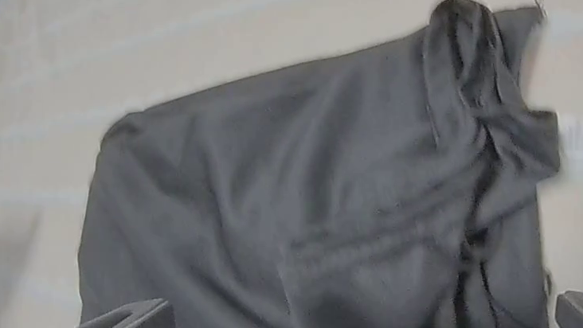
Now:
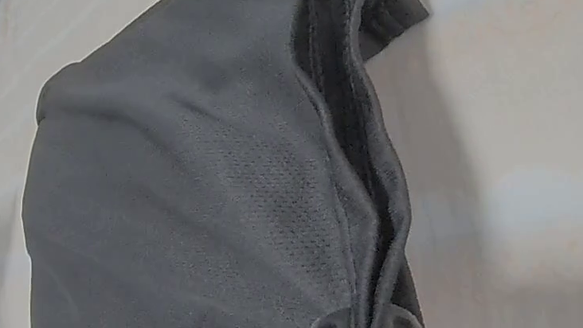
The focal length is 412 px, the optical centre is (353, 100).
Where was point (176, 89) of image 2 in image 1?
[352, 179]
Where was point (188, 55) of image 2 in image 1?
[365, 145]
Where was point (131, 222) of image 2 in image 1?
[279, 304]
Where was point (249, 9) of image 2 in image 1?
[449, 122]
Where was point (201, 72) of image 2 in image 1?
[388, 170]
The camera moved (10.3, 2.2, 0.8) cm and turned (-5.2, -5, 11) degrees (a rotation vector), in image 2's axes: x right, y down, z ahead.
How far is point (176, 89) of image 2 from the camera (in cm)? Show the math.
Match in image 1: (352, 179)
Lens distortion: too large to triangulate
Estimated depth ≈ 18.2 cm
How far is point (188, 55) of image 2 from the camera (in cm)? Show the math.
Match in image 1: (365, 145)
Lens distortion: too large to triangulate
Estimated depth ≈ 18.7 cm
